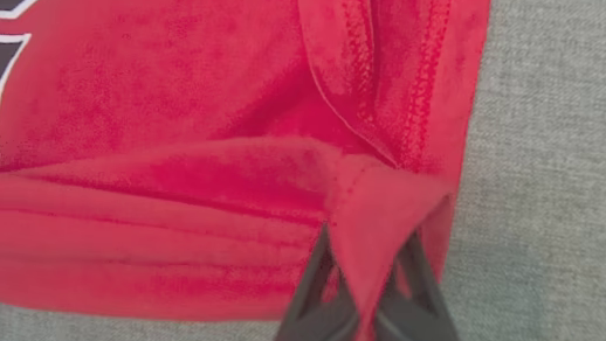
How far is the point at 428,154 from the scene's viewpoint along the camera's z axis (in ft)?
0.479

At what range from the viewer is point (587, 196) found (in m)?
0.135

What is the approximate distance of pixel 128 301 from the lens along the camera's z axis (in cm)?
16.8

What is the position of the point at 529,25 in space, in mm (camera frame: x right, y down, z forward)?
(59, -38, 146)

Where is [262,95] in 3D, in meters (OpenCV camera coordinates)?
(-0.011, -0.020, 0.158)

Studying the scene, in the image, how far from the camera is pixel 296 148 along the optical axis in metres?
0.141

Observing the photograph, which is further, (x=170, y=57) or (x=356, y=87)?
(x=170, y=57)

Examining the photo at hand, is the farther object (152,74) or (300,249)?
(152,74)

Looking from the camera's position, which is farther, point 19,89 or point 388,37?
point 19,89

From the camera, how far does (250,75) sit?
0.527 ft

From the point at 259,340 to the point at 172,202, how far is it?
0.144 ft

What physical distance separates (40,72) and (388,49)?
107mm

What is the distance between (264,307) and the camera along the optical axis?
151mm

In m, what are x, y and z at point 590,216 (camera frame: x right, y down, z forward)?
(0.070, 0.011, 0.135)

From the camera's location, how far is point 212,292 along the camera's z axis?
157 mm

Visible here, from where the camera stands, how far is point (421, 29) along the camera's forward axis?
15.1cm

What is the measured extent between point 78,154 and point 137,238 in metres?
0.038

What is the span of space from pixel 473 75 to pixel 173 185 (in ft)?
0.278

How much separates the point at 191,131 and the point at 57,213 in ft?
0.138

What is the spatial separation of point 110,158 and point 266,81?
48mm

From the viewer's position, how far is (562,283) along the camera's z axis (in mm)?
135
